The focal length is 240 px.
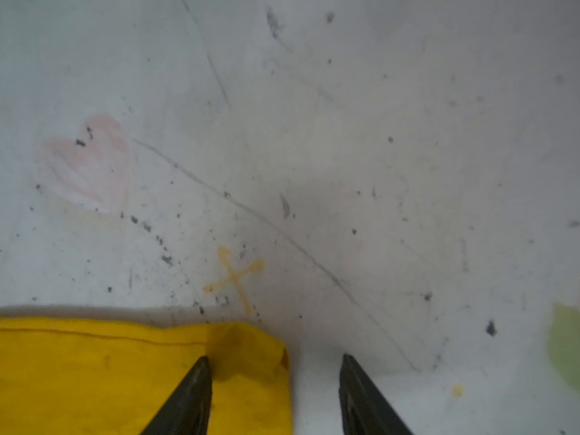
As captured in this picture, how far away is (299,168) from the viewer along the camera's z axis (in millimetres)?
85

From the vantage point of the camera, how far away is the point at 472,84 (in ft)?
0.267

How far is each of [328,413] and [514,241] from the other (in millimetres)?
92

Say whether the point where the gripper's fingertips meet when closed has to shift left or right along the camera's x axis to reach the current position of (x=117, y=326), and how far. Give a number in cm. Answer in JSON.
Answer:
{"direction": "left", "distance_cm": 6.3}

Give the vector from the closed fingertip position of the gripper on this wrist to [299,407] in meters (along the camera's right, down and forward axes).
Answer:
(0.011, 0.019, 0.007)

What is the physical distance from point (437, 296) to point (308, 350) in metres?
0.052

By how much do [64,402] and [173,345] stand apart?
6.1 centimetres

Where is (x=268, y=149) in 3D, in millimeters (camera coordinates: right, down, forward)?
(-8, -22, 85)

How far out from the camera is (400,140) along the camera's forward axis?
0.275 feet

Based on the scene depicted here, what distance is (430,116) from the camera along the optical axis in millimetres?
83

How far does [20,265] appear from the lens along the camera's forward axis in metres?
0.092

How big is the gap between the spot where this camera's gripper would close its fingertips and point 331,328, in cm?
2.7

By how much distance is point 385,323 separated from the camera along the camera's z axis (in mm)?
93

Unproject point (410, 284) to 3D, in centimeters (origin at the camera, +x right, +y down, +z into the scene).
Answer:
(4.3, 2.3, 9.0)

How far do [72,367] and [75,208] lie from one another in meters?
0.065

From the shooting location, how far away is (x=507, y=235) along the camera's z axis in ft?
0.287

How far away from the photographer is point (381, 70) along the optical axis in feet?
0.266

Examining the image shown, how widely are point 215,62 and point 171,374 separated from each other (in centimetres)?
11.2

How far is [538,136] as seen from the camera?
0.273 feet

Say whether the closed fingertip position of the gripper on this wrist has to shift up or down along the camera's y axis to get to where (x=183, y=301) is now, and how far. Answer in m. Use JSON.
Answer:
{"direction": "up", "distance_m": 0.024}

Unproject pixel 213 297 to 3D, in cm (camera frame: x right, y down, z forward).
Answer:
(-3.0, 3.0, 9.2)

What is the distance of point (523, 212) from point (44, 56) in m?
0.170
